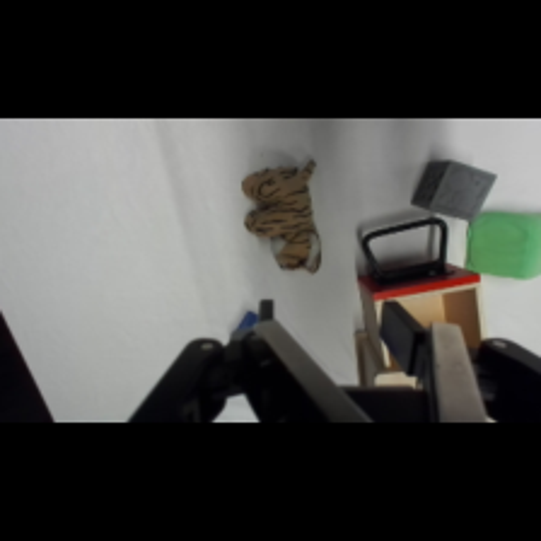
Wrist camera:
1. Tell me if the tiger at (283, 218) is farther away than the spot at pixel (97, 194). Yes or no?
No.
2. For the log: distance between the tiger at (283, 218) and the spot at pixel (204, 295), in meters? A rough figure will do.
Close to 0.18 meters.
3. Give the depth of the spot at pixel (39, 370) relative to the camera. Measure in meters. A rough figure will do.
Somewhere near 0.49 meters.
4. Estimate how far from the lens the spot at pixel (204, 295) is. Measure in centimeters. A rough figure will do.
Maybe 44 centimeters.
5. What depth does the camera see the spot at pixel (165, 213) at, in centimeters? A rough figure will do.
40 centimeters.
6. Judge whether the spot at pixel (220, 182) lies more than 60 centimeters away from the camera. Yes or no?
No.
